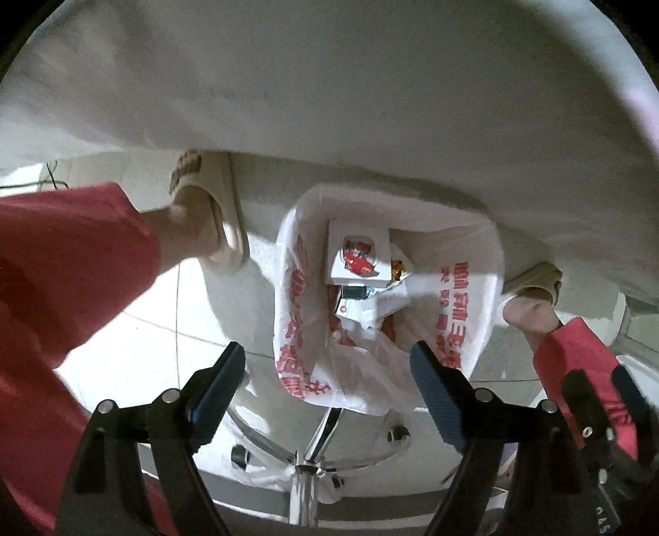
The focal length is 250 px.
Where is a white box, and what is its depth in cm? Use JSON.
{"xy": [358, 248], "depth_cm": 35.2}
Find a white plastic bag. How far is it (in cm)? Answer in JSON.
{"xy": [358, 371], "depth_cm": 27.3}
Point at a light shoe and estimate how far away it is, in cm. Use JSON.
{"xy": [206, 170], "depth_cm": 34.0}
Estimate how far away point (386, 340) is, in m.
0.356
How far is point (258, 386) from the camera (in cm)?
47.8
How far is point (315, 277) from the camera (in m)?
0.348
